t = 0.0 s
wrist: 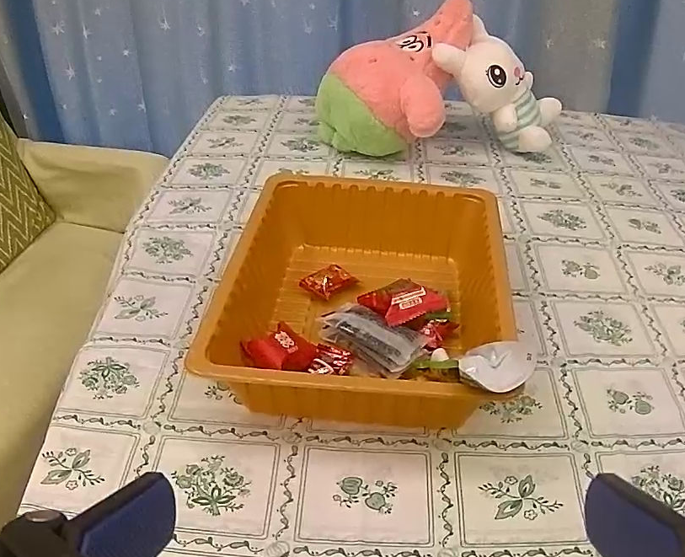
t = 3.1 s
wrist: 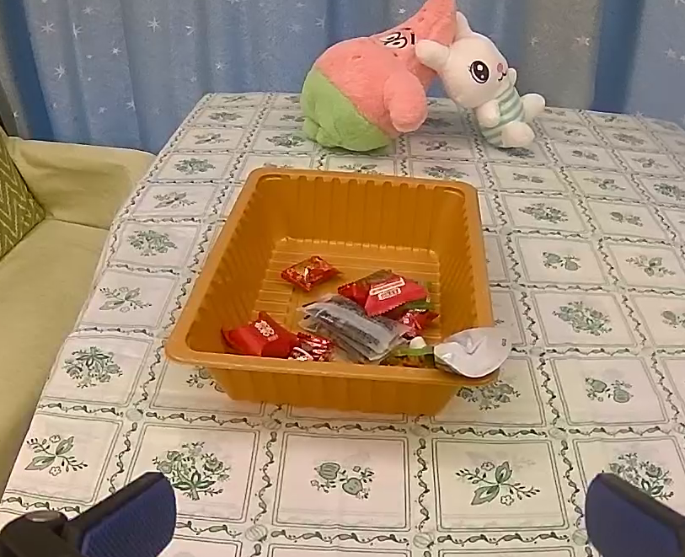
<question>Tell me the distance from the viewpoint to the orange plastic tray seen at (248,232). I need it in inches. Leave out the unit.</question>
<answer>21.5</answer>
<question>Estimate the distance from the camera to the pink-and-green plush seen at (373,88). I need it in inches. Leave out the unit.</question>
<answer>28.4</answer>
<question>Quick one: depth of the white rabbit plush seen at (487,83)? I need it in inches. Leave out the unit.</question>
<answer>29.6</answer>
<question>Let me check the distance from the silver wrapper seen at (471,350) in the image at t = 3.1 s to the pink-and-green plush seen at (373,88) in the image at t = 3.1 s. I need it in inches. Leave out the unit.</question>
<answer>17.4</answer>
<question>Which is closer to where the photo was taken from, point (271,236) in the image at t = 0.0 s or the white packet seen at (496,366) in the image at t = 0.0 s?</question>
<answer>white packet seen at (496,366) in the image at t = 0.0 s</answer>
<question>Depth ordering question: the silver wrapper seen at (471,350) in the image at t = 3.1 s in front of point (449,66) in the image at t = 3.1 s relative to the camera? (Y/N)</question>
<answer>Y</answer>
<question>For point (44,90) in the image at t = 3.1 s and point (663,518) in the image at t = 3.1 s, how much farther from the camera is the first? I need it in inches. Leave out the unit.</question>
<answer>49.4</answer>
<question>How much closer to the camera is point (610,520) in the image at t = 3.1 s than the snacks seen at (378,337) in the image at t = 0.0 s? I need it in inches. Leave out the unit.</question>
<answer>14.1</answer>
